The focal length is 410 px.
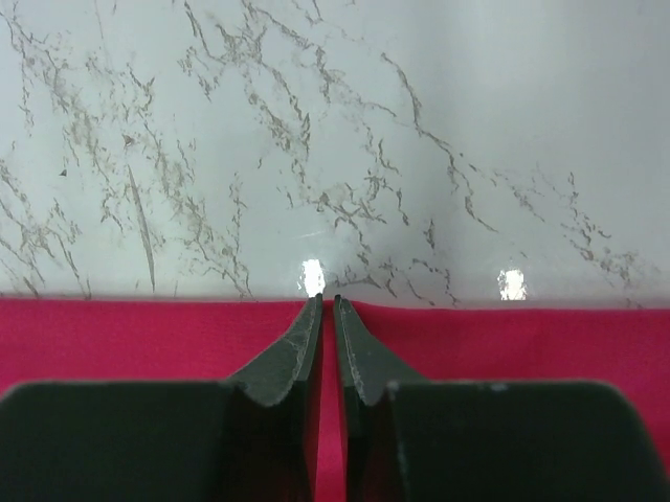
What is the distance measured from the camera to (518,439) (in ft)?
0.10

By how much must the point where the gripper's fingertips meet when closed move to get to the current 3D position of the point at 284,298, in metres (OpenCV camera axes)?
(-0.017, -0.003, 0.011)

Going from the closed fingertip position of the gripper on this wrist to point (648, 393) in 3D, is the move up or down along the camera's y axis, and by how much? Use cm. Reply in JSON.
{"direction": "down", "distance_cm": 2.3}

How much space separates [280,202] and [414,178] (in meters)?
0.05

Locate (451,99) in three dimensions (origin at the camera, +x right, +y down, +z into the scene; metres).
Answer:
(0.039, -0.050, 0.134)

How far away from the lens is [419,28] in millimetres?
133

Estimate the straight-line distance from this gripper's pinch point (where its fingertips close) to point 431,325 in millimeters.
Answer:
37

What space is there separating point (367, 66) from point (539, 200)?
0.07m

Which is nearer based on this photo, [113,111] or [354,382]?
[354,382]

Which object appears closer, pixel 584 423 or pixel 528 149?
pixel 584 423

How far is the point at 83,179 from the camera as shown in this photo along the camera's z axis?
175 millimetres

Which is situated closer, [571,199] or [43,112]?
[571,199]

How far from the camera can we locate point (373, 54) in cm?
13.8

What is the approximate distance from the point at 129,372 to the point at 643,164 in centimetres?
20.5

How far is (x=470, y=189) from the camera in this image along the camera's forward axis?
0.448ft

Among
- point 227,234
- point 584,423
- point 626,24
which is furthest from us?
point 227,234

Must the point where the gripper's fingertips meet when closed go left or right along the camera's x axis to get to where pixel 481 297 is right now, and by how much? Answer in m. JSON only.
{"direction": "right", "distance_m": 0.053}

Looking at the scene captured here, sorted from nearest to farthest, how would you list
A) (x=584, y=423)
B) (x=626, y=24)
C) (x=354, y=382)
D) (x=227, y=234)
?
1. (x=584, y=423)
2. (x=354, y=382)
3. (x=626, y=24)
4. (x=227, y=234)

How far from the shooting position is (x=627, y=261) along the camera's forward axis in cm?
12.8

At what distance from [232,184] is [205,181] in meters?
0.01

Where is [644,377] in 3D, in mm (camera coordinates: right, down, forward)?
(95, 38, 124)

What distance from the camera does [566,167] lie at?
0.13 meters

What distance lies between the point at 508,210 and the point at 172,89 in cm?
13.3

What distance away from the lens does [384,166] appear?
143mm

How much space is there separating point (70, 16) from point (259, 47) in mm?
85

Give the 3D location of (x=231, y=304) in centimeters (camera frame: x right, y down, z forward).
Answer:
(-4.1, 2.1, 16.4)

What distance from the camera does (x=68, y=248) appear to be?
0.601 ft
